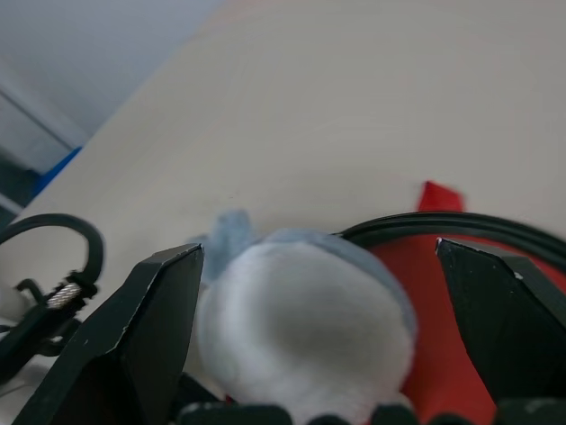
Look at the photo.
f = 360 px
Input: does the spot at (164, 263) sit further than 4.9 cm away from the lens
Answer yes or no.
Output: Yes.
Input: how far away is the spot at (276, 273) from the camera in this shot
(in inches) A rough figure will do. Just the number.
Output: 5
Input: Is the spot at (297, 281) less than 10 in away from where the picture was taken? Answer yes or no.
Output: Yes.
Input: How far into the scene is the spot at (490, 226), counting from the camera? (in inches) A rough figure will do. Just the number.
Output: 6
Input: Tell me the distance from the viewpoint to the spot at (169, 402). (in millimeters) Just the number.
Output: 72
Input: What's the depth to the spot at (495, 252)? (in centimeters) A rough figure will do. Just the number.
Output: 8
